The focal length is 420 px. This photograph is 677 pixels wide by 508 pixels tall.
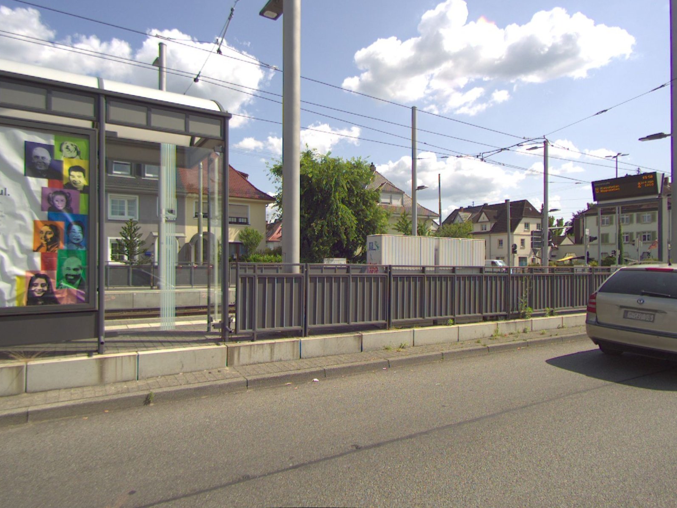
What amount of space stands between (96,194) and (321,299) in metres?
3.06

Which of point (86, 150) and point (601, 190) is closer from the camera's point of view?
point (86, 150)

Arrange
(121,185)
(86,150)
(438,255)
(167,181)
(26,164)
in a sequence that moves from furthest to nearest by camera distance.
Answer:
1. (121,185)
2. (438,255)
3. (167,181)
4. (86,150)
5. (26,164)

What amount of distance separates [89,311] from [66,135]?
5.80ft

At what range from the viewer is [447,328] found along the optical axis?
6.97 m

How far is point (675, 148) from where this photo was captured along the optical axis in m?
12.4

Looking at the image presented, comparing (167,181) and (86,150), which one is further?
(167,181)

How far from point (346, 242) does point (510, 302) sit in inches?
985

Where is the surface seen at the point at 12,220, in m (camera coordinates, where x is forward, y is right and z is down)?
(3.94, -3.21, -0.32)

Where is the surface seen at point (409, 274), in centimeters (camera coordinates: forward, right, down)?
(674, 113, 31)

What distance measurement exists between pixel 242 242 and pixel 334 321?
92.8ft

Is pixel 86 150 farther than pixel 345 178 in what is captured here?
No

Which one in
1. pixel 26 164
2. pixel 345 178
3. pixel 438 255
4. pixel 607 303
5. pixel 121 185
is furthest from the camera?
pixel 345 178

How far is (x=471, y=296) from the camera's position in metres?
7.47

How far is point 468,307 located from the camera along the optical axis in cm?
748

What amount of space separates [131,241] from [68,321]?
23.2m

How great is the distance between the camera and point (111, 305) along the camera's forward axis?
1114 centimetres

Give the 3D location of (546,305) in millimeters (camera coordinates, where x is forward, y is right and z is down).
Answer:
(8702, 4217, 1009)

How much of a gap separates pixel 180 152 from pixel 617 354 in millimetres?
7434

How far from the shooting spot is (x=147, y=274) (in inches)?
574

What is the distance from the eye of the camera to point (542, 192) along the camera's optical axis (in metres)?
27.3

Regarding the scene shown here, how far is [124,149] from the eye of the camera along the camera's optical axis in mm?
6071

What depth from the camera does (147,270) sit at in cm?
1457
